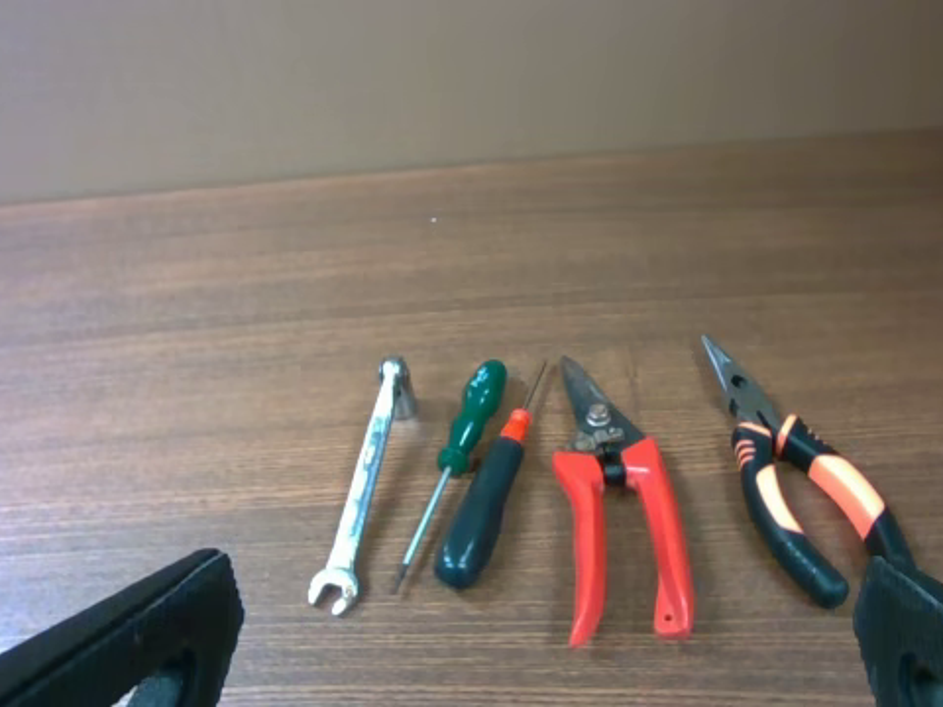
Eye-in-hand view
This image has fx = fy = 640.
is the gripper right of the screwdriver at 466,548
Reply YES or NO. YES
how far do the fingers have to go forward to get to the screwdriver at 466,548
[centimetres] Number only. 13.1
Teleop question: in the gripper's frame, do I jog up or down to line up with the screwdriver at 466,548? down
